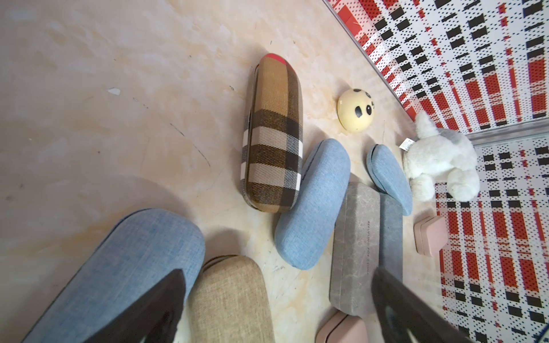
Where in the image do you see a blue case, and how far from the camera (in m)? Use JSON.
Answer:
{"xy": [127, 267], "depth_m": 0.109}

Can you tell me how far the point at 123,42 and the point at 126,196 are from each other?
4.45 inches

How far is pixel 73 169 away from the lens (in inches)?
4.92

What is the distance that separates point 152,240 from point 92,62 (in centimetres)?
12.7

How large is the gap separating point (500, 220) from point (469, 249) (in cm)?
11.1

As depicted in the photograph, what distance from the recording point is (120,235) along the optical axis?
0.111m

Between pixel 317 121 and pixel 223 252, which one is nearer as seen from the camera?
pixel 223 252

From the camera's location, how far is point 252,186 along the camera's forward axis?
0.555ft

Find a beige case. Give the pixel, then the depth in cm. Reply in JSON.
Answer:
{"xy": [234, 299], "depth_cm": 14.2}

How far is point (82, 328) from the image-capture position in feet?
0.312

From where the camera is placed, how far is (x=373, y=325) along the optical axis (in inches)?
12.25

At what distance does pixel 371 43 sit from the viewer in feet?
1.536

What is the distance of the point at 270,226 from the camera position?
0.699 feet

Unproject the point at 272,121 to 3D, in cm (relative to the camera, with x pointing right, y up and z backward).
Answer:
(-0.4, 4.3, -18.2)

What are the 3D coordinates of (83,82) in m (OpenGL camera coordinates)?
(-0.134, 0.057, -0.134)

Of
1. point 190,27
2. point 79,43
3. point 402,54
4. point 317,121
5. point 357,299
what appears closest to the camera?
point 79,43

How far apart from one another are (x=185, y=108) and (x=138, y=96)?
34mm

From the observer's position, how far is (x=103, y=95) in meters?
0.139
